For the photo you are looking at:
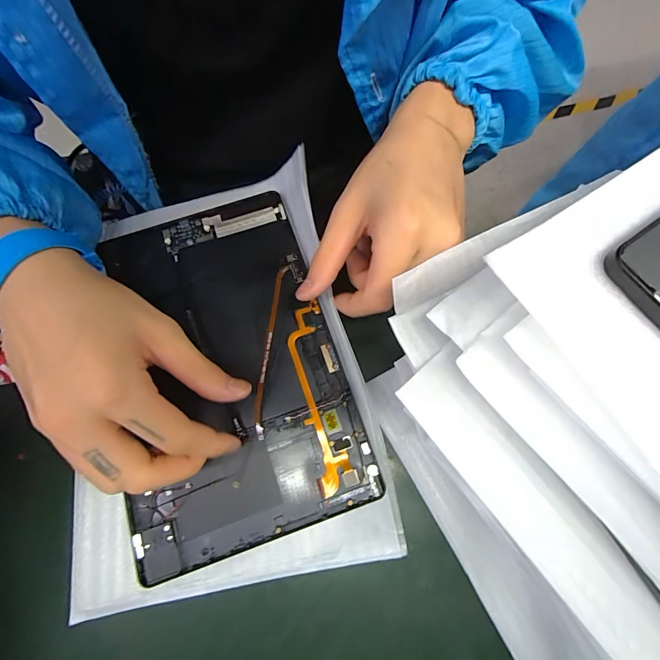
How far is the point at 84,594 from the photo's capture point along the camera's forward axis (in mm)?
202

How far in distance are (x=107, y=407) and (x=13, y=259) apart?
0.100 m

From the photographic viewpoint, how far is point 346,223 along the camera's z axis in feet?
0.714

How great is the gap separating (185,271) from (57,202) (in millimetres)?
85

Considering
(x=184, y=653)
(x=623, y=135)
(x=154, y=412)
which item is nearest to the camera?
(x=154, y=412)

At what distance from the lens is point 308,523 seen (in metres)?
0.215

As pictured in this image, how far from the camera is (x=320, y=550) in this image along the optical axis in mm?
210

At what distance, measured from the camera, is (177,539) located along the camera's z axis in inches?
8.33

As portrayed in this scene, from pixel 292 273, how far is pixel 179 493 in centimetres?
16.5

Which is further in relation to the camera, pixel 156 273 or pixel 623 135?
pixel 623 135

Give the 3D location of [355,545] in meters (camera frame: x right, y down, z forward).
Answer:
(0.015, 0.127, 0.208)

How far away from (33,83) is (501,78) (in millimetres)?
279

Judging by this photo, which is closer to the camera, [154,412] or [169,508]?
[154,412]

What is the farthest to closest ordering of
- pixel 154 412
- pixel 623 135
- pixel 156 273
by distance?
1. pixel 623 135
2. pixel 156 273
3. pixel 154 412

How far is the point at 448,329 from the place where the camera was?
13.6 cm

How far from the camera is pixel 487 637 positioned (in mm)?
196

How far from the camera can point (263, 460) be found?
227mm

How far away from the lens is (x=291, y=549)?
21.2cm

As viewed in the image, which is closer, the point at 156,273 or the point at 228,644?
the point at 228,644

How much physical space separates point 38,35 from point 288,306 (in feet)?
0.647

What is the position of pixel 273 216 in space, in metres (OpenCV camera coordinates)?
(-0.045, -0.090, 0.278)

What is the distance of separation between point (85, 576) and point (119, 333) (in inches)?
5.82

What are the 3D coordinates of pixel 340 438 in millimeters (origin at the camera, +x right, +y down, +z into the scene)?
(7, 71, 230)
